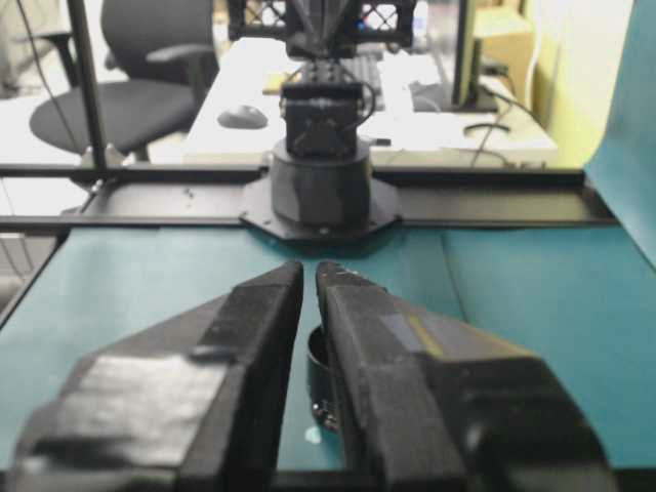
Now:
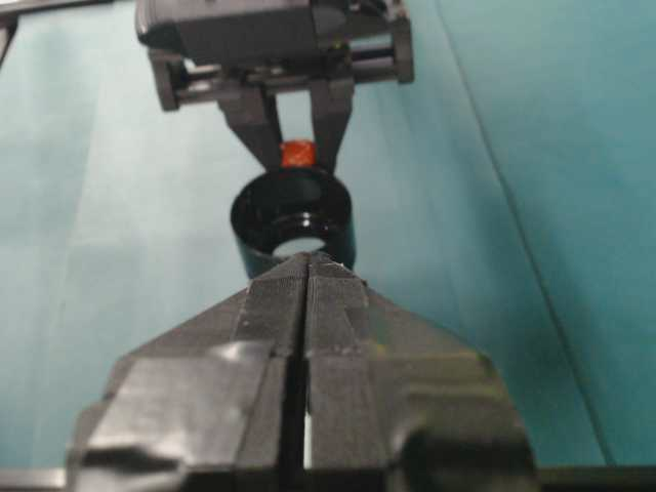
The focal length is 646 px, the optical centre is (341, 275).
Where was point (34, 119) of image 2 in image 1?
[65, 317]
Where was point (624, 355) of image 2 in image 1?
out of view
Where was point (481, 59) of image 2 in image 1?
[488, 318]
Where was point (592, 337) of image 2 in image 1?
out of view
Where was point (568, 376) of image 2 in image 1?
out of view
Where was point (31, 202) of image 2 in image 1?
[45, 393]
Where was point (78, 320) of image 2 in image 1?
out of view
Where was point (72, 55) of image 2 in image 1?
[113, 266]
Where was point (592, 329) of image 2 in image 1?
out of view
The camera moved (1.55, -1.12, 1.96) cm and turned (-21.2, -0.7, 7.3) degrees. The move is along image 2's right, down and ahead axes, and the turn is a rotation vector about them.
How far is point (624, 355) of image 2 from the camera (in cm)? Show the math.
In image 1: out of view, so can't triangulate
Estimated depth ≈ 39.8 cm
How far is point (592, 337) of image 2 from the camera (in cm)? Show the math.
In image 1: out of view, so can't triangulate
Estimated depth ≈ 40.9 cm
